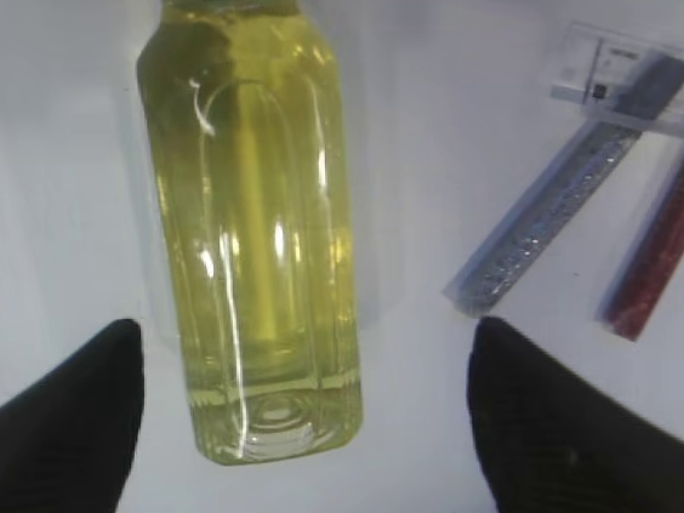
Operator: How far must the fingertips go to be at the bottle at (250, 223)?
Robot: 63mm
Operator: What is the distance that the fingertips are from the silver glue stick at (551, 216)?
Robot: 160mm
